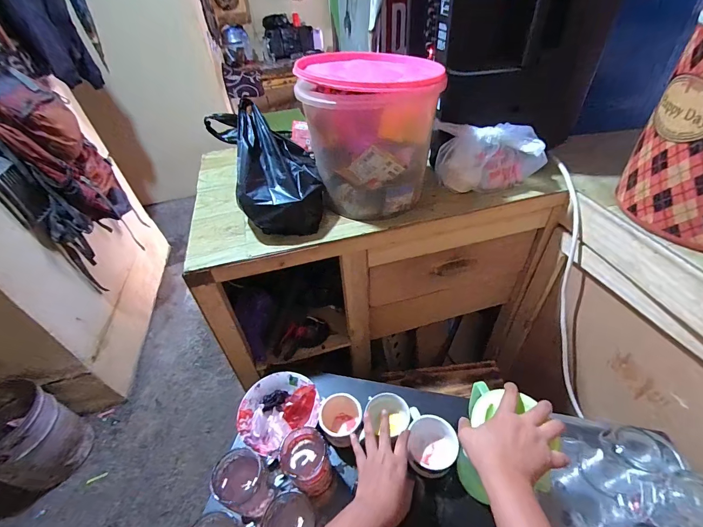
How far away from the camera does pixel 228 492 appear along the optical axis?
0.514m

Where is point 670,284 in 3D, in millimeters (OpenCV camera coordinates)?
(522, 34, 548)

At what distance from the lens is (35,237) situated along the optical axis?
131.6 centimetres

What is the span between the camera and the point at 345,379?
2.430ft

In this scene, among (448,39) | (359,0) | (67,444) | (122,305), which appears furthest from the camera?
(122,305)

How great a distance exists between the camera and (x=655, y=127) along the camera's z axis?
1.801 feet

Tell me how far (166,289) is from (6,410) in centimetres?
104.4

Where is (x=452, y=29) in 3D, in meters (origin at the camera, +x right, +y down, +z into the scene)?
(0.185, -0.432, 0.618)

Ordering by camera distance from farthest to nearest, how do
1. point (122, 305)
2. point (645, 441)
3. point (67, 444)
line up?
point (122, 305) → point (67, 444) → point (645, 441)

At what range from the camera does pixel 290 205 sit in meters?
0.581

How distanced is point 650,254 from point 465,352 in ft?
2.334

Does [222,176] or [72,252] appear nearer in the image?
[222,176]

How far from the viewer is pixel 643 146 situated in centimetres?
57.9

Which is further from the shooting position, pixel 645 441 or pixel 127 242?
pixel 127 242

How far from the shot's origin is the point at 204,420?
1.506 m

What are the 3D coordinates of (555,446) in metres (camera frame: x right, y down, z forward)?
(0.266, 0.239, 0.436)

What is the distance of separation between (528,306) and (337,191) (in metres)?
0.630

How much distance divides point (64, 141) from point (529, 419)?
70.12 inches

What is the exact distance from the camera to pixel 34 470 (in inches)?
50.34

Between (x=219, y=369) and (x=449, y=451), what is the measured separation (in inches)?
53.36

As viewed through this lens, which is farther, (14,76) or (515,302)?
(14,76)

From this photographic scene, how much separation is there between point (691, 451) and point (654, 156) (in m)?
0.518

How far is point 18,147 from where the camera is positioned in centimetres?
122.0
